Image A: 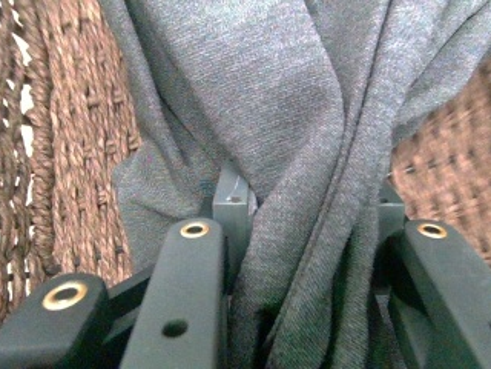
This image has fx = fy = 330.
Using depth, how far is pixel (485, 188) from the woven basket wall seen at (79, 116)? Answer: My estimate is 22.3 centimetres.
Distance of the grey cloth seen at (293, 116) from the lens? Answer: Its depth is about 8.9 centimetres.
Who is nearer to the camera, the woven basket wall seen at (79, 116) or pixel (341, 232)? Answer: Pixel (341, 232) is closer.
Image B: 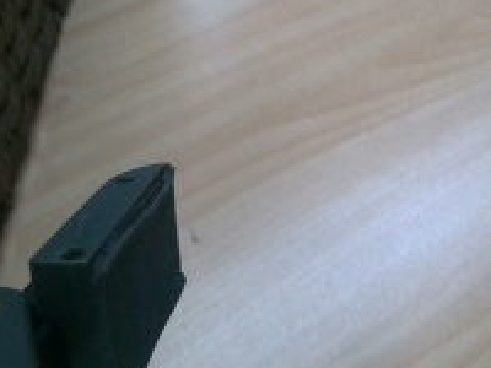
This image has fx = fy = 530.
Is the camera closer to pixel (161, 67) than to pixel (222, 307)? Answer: no
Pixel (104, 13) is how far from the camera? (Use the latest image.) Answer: Around 27.2 centimetres.
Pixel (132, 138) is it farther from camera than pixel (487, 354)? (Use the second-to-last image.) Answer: yes
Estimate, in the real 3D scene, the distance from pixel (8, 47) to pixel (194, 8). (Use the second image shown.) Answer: Around 9.0 centimetres, point to point.
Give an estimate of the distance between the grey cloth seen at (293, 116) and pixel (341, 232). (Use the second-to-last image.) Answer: Close to 3.4 centimetres.
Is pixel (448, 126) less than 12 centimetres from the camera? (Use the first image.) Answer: no
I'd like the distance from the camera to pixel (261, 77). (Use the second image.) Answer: Estimated at 24.5 centimetres.
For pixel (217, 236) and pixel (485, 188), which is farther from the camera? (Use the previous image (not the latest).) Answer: Pixel (485, 188), by depth.
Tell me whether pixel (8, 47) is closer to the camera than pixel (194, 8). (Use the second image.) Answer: yes
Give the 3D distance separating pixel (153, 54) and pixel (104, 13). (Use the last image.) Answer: That's roughly 3.8 centimetres.
